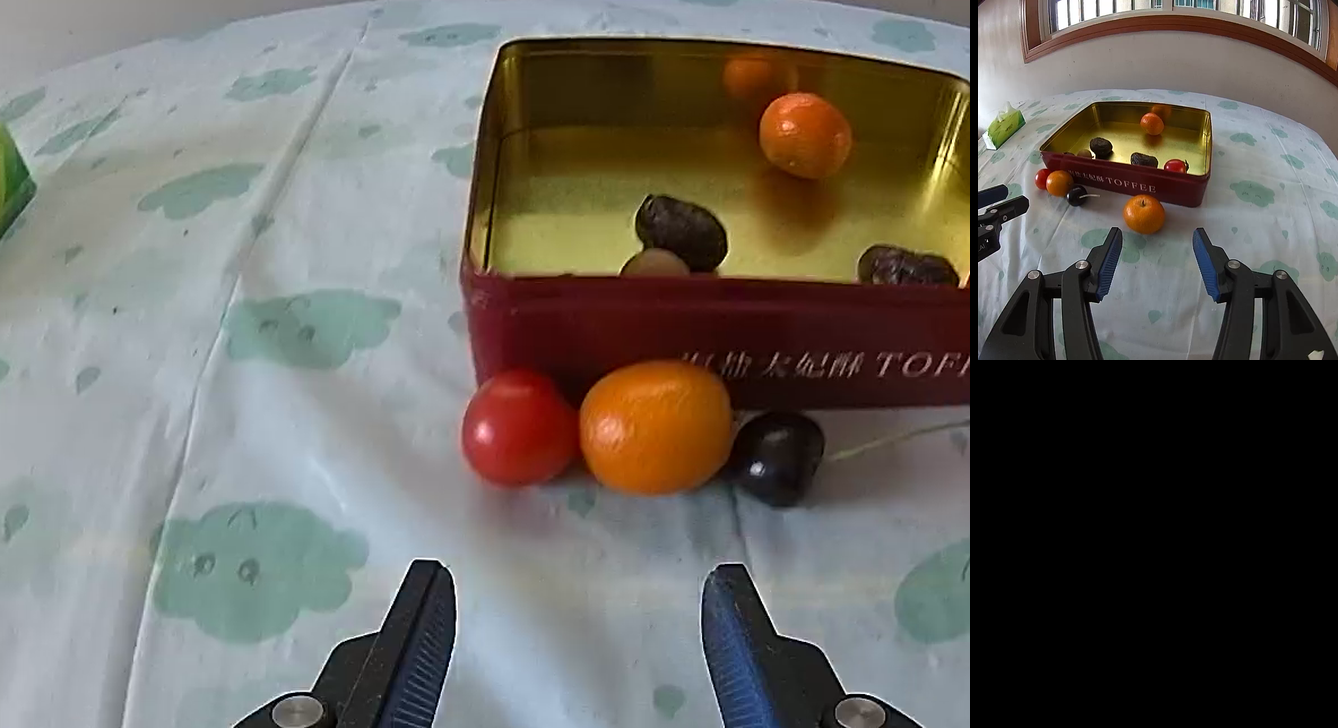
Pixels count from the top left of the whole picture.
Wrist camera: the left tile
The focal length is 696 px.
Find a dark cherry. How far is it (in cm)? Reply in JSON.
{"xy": [779, 457], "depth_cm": 17.5}
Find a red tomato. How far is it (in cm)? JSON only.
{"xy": [516, 426], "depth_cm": 17.9}
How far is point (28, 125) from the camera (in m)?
0.384
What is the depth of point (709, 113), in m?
0.318
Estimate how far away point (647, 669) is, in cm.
15.7
